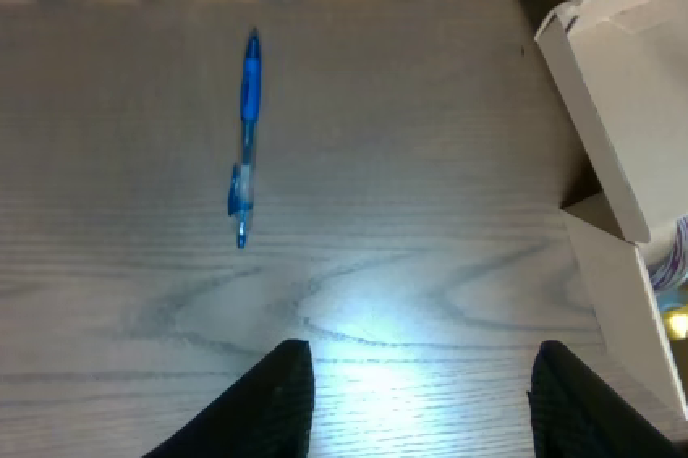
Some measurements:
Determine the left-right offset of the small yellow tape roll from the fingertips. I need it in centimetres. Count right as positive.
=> +20.2
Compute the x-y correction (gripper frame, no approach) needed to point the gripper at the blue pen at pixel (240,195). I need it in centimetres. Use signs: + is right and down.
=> [-12.1, +9.3]
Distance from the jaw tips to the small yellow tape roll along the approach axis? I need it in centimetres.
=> 24.3
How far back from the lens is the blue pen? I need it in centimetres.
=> 35.8
